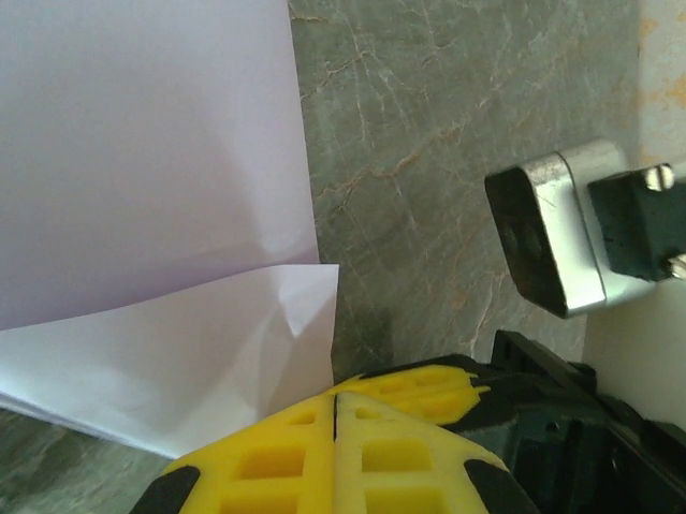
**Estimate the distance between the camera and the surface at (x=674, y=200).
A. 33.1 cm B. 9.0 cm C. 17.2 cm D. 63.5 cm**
B. 9.0 cm

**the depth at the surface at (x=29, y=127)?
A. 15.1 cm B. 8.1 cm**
B. 8.1 cm

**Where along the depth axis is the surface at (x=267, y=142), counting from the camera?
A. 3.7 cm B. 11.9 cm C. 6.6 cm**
B. 11.9 cm

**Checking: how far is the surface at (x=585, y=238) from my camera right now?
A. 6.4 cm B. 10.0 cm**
B. 10.0 cm

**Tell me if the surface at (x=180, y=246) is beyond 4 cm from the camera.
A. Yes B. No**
A. Yes

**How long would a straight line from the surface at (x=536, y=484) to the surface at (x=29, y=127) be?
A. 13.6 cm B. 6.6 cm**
A. 13.6 cm

